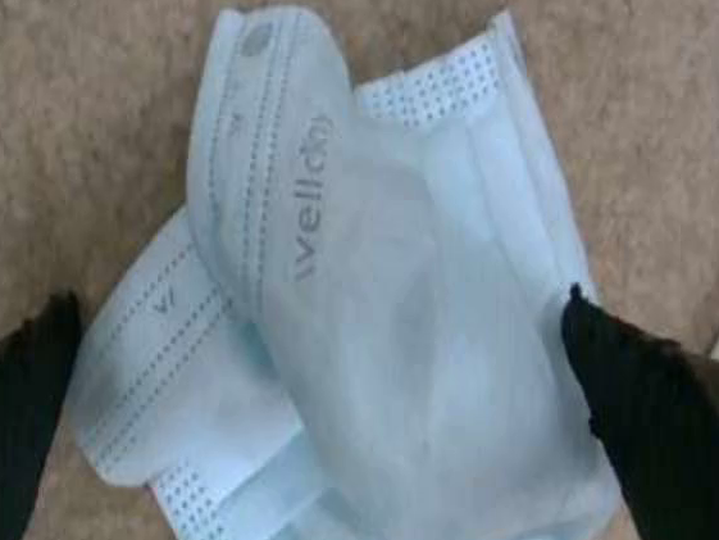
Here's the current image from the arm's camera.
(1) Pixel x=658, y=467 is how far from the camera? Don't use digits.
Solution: Four inches.
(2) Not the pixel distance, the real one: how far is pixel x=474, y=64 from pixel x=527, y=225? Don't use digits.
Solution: One inch.
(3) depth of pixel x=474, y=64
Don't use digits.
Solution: Six inches.
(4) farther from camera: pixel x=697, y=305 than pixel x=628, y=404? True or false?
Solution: True.
